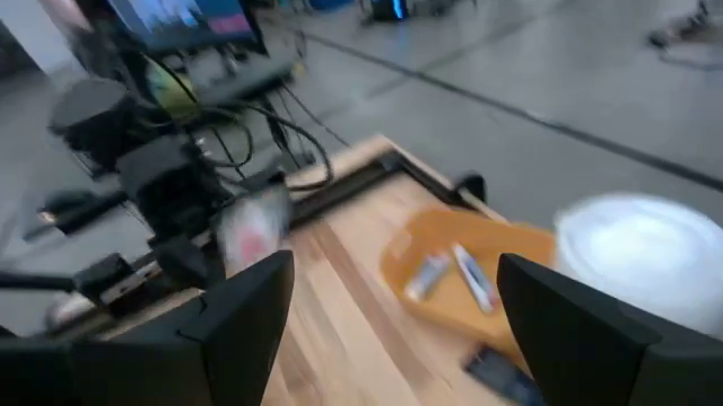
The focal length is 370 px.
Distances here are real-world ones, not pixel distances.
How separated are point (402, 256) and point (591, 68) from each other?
290.0 cm

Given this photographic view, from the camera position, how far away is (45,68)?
5113mm

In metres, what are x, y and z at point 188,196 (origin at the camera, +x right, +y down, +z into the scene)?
(-0.149, -0.007, 0.312)

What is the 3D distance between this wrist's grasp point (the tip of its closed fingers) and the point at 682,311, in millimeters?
222

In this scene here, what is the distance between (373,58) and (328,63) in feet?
2.146

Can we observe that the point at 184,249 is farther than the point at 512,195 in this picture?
No

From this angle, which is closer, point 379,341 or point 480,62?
point 379,341

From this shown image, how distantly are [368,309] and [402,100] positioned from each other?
2.784m

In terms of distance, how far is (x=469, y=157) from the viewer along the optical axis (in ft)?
7.340

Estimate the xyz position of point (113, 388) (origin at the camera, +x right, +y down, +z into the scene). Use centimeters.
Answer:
(-2.8, 2.1, 4.1)

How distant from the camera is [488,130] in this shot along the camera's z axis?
2.414m

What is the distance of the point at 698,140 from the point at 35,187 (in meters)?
2.747

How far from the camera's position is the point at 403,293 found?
51.0 cm

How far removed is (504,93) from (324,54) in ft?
9.476

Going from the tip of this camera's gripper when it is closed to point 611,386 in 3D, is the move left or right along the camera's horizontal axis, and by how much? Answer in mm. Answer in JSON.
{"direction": "right", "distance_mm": 34}

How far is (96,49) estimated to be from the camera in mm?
463

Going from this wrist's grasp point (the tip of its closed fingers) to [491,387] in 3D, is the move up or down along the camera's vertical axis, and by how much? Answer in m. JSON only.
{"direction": "down", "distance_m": 0.181}

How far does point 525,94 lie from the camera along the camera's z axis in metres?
2.645

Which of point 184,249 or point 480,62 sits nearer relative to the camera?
point 184,249

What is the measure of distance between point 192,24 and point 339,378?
952 mm

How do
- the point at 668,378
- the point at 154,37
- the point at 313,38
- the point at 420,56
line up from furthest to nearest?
the point at 313,38 → the point at 420,56 → the point at 154,37 → the point at 668,378

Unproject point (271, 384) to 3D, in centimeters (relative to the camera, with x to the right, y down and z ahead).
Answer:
(-11.8, 23.5, 47.8)

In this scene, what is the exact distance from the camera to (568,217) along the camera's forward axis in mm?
287

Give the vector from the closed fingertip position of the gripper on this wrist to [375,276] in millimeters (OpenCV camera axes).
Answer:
(10, 94, 461)

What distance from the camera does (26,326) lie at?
2.053ft

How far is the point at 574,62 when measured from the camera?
9.181 ft

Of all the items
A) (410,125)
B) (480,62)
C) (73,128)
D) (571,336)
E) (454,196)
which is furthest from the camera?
(480,62)
